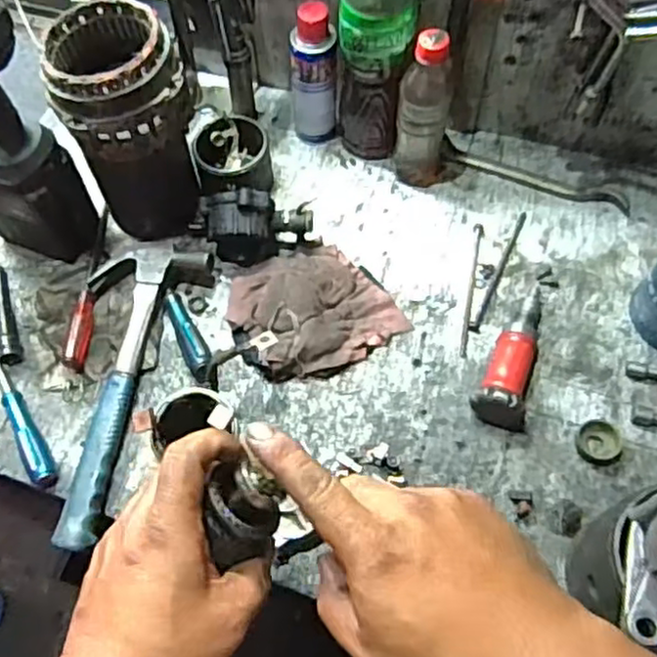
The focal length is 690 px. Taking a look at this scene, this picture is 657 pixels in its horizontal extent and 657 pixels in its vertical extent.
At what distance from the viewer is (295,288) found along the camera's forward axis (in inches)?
28.67

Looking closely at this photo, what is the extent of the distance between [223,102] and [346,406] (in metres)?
0.464

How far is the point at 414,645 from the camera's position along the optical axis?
0.315 metres

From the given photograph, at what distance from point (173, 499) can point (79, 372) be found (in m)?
0.400

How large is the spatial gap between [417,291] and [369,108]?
220 millimetres

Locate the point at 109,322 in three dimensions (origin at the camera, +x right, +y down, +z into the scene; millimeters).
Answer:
(-241, -7, 736)

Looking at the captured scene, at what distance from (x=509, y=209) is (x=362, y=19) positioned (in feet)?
0.916

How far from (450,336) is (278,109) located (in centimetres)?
38.6

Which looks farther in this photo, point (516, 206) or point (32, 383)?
point (516, 206)

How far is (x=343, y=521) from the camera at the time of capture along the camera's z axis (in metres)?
0.332

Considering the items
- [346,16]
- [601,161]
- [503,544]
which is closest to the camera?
[503,544]

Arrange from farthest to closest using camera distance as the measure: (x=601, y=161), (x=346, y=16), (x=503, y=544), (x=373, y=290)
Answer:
1. (x=601, y=161)
2. (x=373, y=290)
3. (x=346, y=16)
4. (x=503, y=544)

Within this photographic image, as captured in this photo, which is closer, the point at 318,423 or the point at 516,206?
the point at 318,423

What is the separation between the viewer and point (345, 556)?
33.0cm

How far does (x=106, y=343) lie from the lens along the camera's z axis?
724 millimetres

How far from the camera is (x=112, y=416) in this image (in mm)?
669

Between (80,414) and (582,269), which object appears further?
(582,269)

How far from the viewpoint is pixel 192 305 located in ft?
2.475

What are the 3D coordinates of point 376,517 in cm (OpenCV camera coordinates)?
(2.3, 9.1, 33.3)

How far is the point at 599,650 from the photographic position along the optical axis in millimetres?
316

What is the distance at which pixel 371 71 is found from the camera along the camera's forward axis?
29.27 inches

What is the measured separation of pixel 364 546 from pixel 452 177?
600 mm

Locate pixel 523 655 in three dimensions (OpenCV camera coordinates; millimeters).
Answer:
(84, 143, 308)
